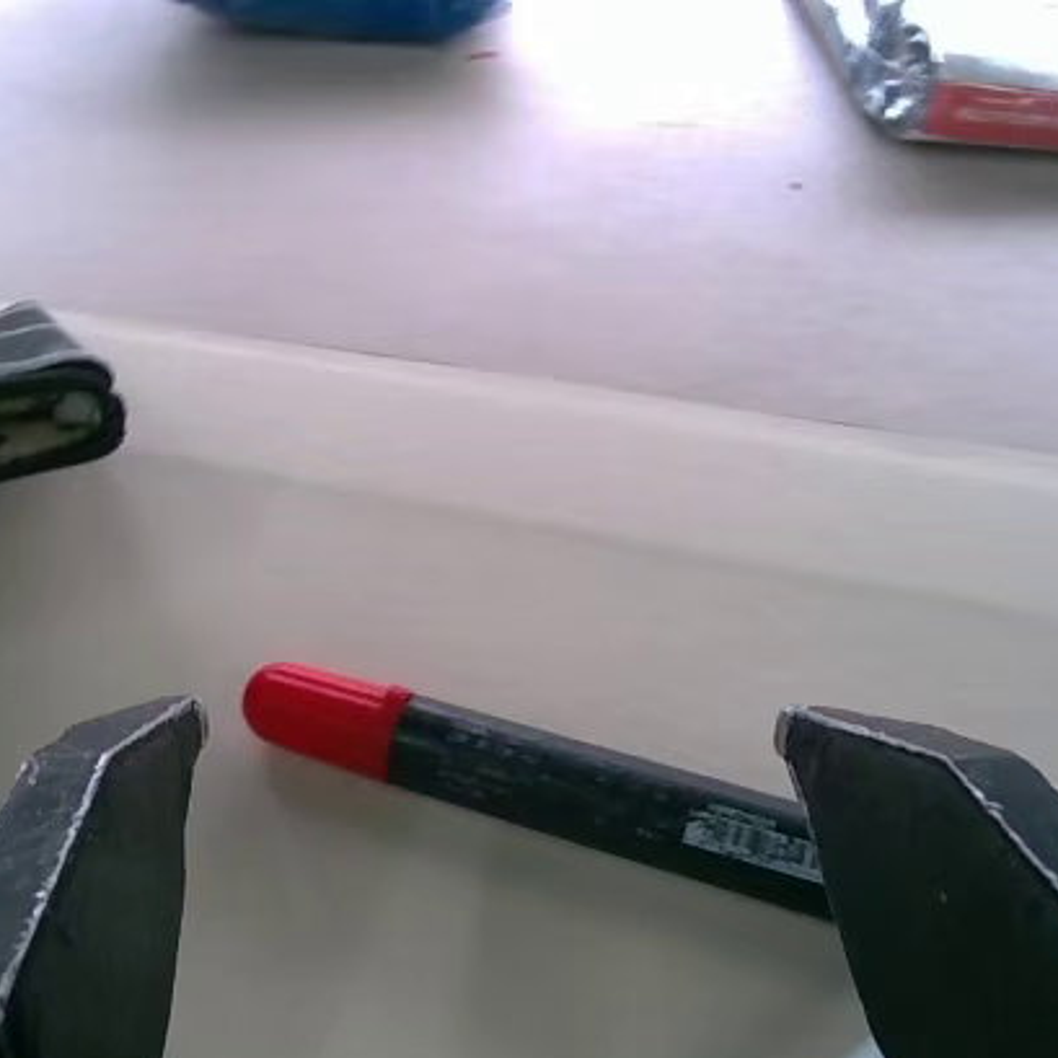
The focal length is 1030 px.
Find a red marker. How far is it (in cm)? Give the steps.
Position in the image: (516, 769)
Edge pixels: (529, 829), (558, 736)
Apparent size = √((558 - 529)² + (829 - 736)²) = 97 px
Real size ≈ 1.8 cm
Depth = focal length · real size / apparent size = 1030 · 1.8 / 97 = 19.1 cm
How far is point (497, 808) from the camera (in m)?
0.189
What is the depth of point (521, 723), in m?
0.206
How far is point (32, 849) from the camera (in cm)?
6.7
